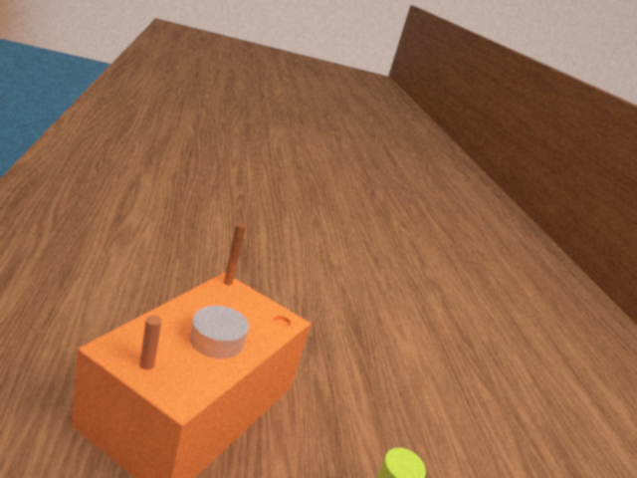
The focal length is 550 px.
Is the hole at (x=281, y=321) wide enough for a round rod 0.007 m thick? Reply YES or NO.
YES

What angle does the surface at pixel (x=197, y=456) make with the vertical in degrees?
Approximately 0°

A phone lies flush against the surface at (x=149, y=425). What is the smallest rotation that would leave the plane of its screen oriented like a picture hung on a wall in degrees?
Approximately 0°

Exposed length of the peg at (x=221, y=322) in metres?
Approximately 0.015 m

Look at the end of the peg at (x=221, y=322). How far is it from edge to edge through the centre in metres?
Approximately 0.036 m

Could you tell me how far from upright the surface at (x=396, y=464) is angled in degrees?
Approximately 90°

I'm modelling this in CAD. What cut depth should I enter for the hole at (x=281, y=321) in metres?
Approximately 0.003 m

